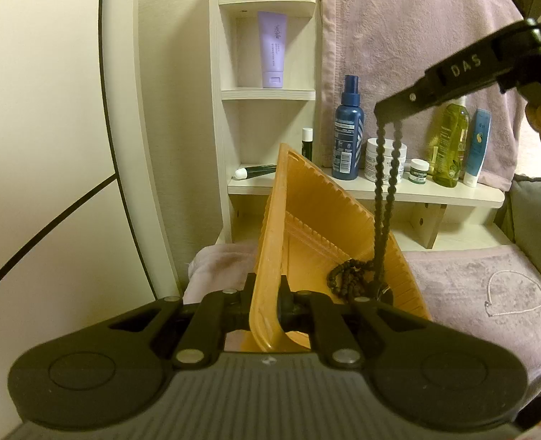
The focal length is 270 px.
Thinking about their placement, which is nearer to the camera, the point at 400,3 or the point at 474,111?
the point at 400,3

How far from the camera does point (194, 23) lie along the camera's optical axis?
326 millimetres

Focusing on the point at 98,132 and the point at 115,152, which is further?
the point at 115,152

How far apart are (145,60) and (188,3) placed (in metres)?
0.121

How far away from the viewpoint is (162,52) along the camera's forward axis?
348 millimetres

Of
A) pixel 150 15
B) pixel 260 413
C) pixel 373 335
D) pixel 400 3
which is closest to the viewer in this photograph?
pixel 260 413

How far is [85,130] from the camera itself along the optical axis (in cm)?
31.3

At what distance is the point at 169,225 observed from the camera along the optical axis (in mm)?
525

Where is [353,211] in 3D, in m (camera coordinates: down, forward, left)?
(-0.011, 0.331, -0.106)

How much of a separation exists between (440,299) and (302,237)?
20.4 centimetres

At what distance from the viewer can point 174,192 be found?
19.12 inches

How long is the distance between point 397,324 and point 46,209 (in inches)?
14.85

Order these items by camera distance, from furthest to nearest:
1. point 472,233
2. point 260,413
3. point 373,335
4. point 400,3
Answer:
point 472,233
point 400,3
point 373,335
point 260,413

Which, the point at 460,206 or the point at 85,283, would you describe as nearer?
the point at 85,283

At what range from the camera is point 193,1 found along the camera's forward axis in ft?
0.997

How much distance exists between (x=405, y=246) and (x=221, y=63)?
15.10 inches

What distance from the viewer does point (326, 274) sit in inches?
11.53

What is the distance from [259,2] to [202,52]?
15.4cm

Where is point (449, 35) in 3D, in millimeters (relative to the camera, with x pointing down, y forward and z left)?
(-291, 271, -286)

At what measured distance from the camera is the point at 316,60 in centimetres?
34.3

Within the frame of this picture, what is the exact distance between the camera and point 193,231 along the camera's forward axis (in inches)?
21.06

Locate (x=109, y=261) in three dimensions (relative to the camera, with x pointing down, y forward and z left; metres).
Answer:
(0.074, 0.401, 0.280)

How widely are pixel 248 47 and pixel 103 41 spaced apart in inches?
9.66
